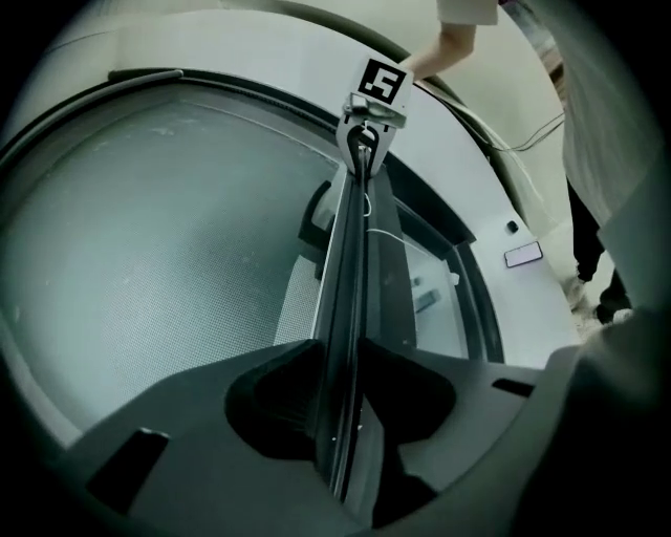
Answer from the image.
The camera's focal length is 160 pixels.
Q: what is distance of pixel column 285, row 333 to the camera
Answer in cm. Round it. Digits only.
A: 16
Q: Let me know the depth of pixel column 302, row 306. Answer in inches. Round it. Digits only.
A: 7
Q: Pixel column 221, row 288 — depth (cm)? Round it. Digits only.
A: 15
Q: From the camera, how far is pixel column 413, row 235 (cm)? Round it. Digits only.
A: 70
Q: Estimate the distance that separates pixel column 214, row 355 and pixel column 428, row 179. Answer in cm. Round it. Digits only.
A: 76
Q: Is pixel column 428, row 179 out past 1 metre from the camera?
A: no
